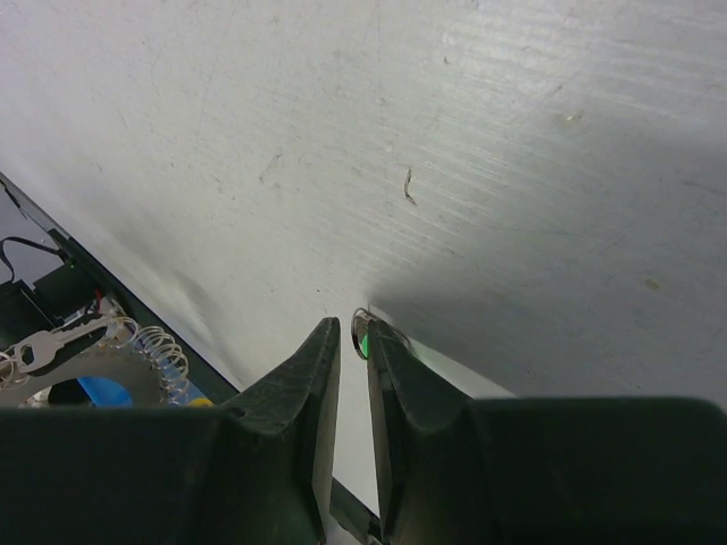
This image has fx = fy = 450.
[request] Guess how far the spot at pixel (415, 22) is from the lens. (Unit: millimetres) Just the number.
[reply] 83
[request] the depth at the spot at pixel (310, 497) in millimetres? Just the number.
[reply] 71
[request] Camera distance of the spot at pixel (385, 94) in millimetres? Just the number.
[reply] 98
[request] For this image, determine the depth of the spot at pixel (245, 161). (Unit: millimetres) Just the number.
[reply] 156
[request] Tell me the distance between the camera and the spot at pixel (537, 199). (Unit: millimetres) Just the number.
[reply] 87
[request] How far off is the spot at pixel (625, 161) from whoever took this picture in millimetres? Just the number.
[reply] 73
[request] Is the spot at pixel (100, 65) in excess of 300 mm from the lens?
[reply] no
